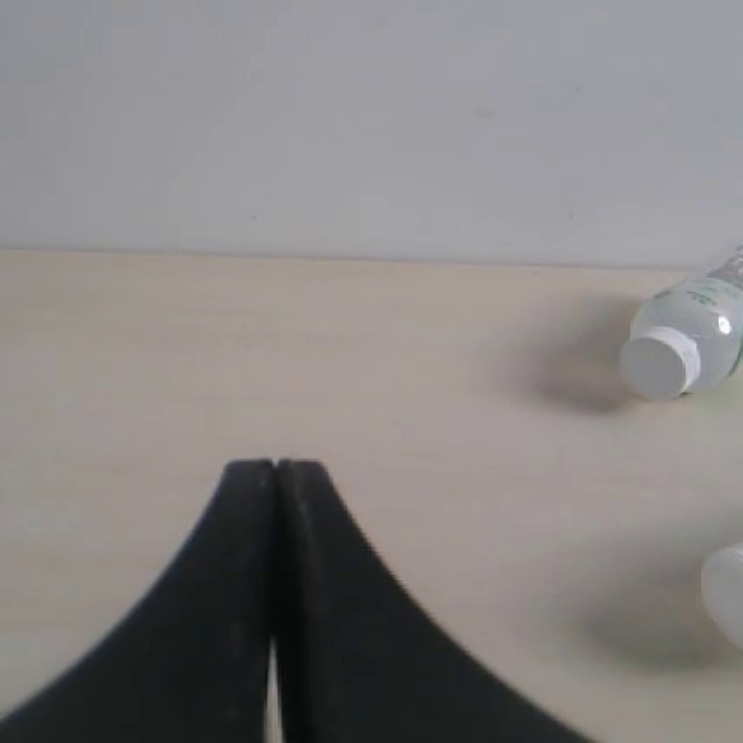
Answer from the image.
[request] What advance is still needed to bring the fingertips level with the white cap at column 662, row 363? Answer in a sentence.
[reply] Along the tool axis, the white cap at column 662, row 363 sits beyond the tool tip by 14 inches.
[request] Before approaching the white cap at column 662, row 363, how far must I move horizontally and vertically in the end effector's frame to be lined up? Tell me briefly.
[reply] The gripper should go 9 inches right and 5 inches down.
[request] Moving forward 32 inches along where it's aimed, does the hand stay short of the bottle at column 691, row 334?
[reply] No.
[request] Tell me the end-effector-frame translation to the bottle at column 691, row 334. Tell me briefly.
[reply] Go 9 inches right, 5 inches down and 14 inches forward.
